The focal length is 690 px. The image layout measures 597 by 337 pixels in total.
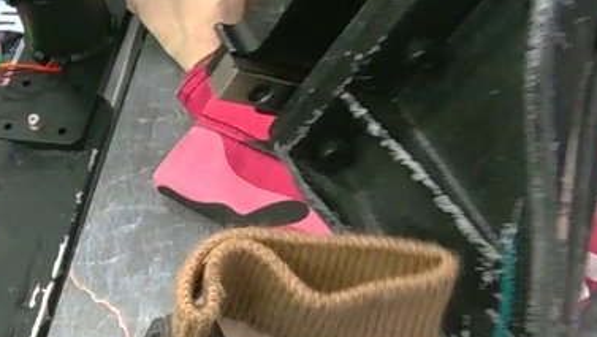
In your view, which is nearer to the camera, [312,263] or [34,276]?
[312,263]

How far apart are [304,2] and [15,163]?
350 mm

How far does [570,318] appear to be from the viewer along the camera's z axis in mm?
141

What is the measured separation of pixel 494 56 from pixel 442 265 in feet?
0.144

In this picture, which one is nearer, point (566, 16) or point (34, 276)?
point (566, 16)

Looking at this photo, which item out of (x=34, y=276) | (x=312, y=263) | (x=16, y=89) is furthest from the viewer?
(x=16, y=89)

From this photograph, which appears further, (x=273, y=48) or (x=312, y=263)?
(x=273, y=48)

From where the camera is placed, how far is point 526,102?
0.136 meters

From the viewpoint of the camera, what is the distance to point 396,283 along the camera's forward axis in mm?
126

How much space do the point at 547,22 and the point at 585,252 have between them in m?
0.046

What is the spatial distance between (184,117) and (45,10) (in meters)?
0.117

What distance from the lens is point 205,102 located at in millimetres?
440

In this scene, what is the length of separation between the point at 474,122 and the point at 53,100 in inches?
15.12

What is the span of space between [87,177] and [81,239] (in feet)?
0.158

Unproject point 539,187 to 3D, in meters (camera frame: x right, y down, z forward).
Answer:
(0.044, 0.004, 0.136)

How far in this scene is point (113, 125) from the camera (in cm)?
47.6

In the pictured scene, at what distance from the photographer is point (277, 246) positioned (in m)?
0.126

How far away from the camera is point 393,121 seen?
0.524ft

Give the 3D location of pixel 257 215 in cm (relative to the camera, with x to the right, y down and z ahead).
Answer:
(-2.5, 2.8, 40.1)

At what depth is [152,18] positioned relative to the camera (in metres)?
0.501

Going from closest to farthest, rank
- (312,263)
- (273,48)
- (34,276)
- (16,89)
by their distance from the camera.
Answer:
(312,263) < (273,48) < (34,276) < (16,89)

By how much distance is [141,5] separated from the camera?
1.650 feet

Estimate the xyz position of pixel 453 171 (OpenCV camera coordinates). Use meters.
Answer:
(0.032, 0.001, 0.152)
